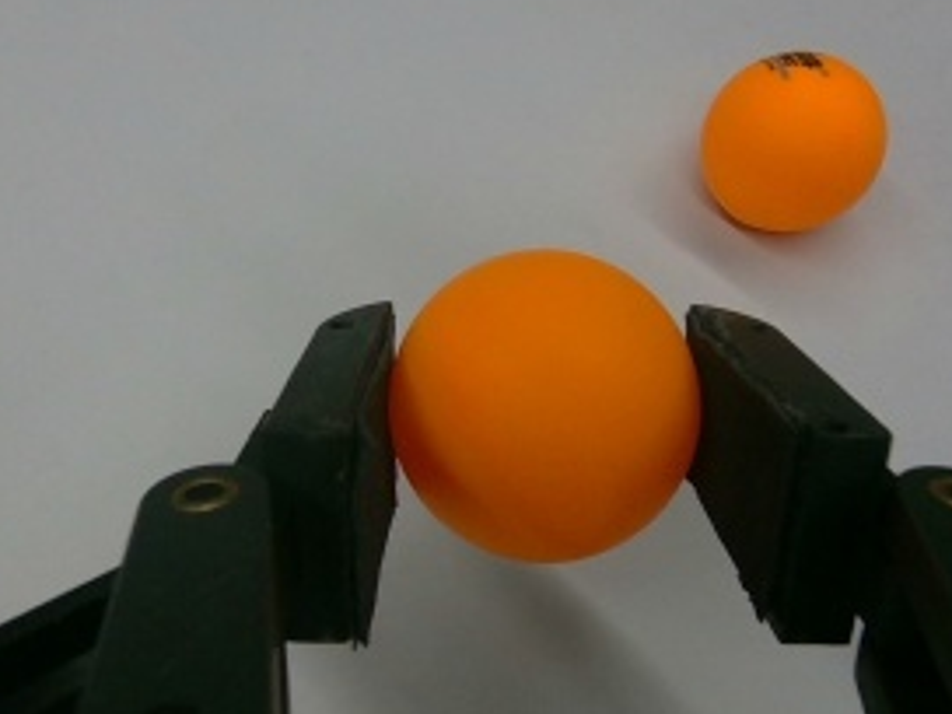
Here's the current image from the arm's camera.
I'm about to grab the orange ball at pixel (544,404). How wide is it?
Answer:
roughly 3 cm
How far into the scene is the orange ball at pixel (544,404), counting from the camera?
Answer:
roughly 7 cm
